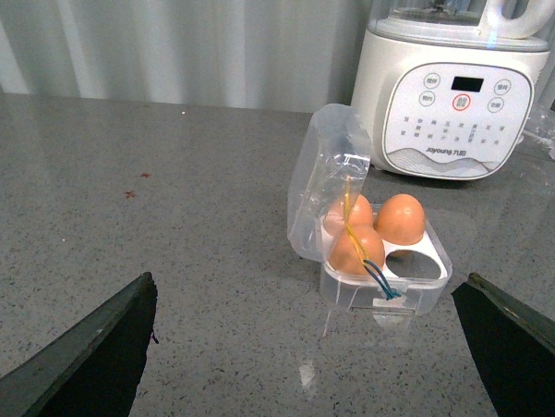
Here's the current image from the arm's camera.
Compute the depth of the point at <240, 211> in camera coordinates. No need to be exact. The camera is 40 centimetres from the point at <240, 211>.
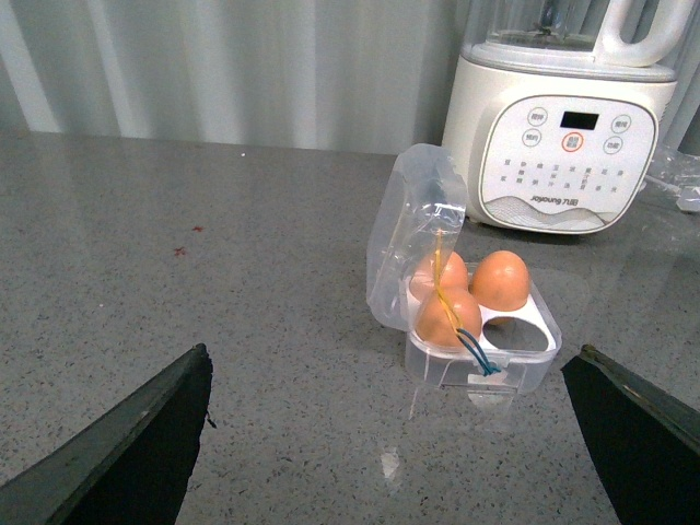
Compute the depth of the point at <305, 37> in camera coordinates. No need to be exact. The camera is 62 centimetres from the point at <305, 37>.
